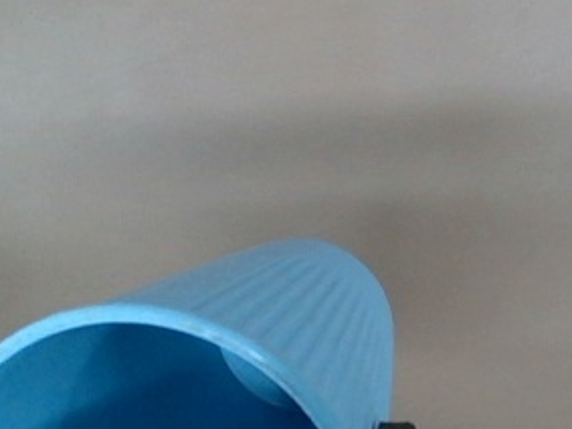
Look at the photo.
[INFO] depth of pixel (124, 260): 50.9 centimeters.
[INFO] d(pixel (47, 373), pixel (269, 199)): 30.5 centimeters.
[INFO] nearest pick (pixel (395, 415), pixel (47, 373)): Pixel (47, 373).
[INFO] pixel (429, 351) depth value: 44.9 centimeters.
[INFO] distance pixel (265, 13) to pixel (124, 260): 17.7 centimeters.
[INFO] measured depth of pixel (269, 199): 46.8 centimeters.
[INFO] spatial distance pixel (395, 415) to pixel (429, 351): 4.6 centimeters.
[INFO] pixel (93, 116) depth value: 49.9 centimeters.
